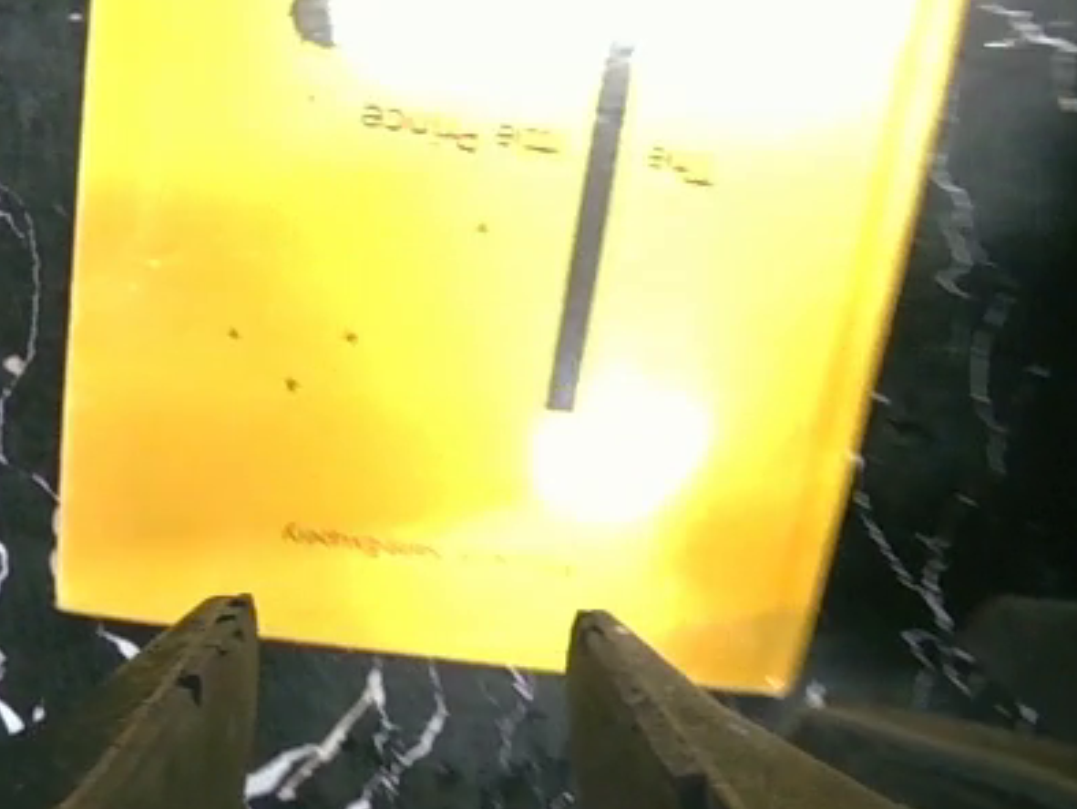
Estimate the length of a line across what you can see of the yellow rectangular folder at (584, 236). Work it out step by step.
Real size ≈ 14.7 cm
Endpoints: (81, 203), (900, 258)
Size in the image = √((900 − 81)² + (258 − 203)²) = 821 px
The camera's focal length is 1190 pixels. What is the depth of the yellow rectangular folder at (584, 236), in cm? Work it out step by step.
Distance from the camera = focal length × real size ÷ size in the image = 1190 × 14.7 ÷ 821 = 21.3 cm
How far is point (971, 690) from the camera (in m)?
0.26
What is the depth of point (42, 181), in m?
0.22
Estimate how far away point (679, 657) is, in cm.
23.7
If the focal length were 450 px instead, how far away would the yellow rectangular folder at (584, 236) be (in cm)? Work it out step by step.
Distance from the camera = focal length × real size ÷ size in the image = 450 × 14.7 ÷ 821 = 8.1 cm
